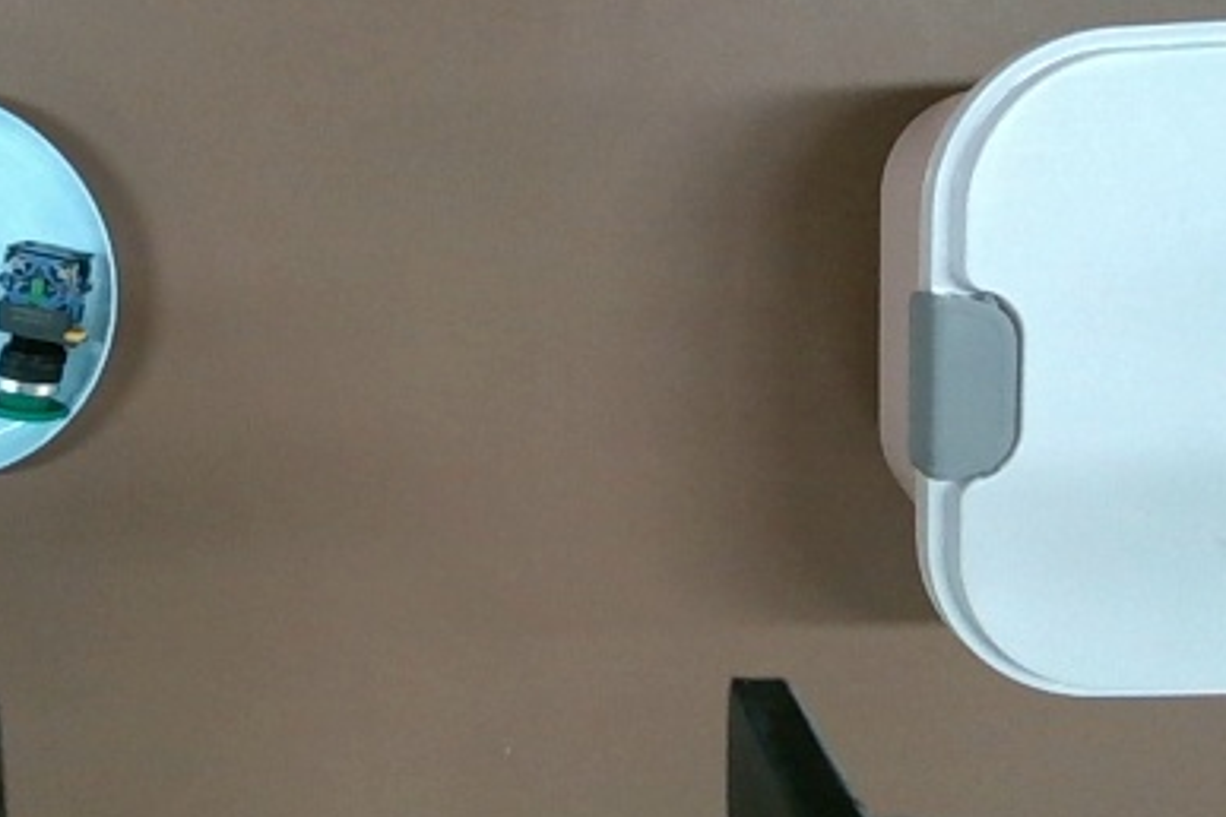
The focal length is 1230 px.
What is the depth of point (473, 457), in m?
0.583
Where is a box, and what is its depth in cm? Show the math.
Location: (1202, 387)
Edge pixels: (1167, 26), (1167, 695)
Apparent size = 695 - 26 = 669 px
Actual size ≈ 23.4 cm
Distance = focal length * actual size / apparent size = 1230 * 23.4 / 669 = 43.0 cm
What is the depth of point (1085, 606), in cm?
42.8
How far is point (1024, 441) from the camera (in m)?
0.421
